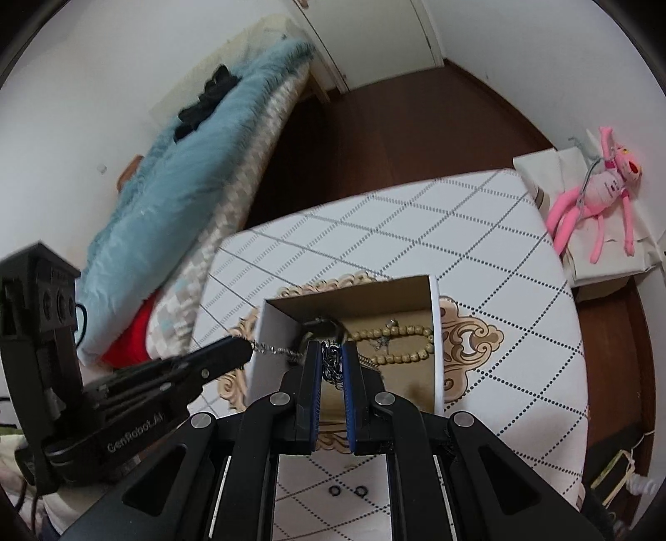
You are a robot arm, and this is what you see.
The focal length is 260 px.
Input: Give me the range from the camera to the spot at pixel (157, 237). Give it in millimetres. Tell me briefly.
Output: Estimated at 443 mm.
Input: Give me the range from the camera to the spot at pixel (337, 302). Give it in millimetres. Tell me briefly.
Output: Estimated at 260 mm.
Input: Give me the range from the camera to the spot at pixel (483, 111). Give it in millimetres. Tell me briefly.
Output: Estimated at 968 mm.
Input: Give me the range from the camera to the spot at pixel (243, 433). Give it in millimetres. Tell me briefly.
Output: Estimated at 59 mm.
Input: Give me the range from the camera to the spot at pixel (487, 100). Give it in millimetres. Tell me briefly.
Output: Estimated at 996 mm.
